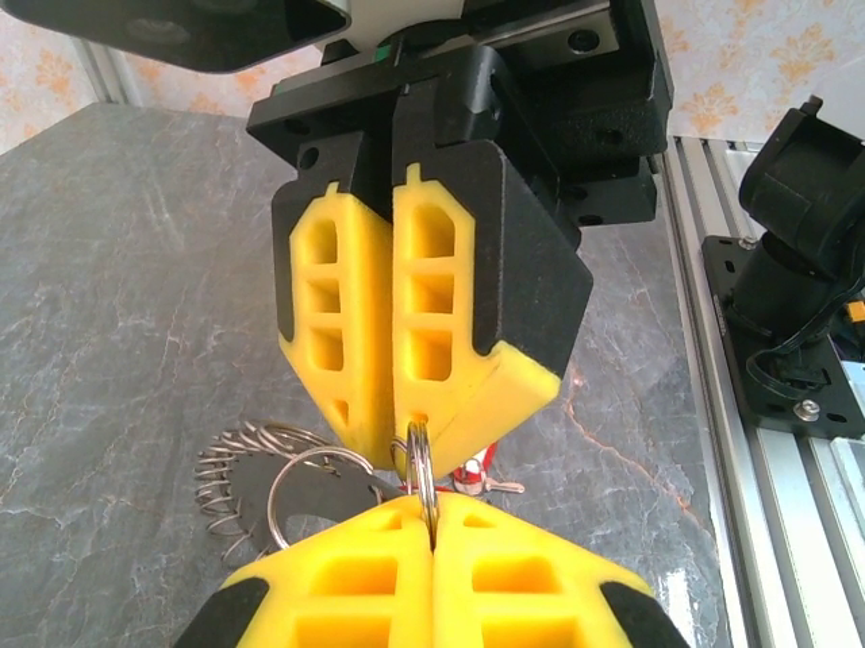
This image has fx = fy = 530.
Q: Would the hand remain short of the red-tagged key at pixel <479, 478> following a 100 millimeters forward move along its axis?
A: yes
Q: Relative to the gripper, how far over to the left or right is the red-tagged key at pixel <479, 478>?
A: With respect to the gripper tips, the lateral displacement of the red-tagged key at pixel <479, 478> is 26 millimeters to the right.
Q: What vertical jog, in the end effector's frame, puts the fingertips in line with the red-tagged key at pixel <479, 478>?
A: For the arm to point straight at the red-tagged key at pixel <479, 478>, its up/down shift in the gripper's own frame is 136 millimeters down.
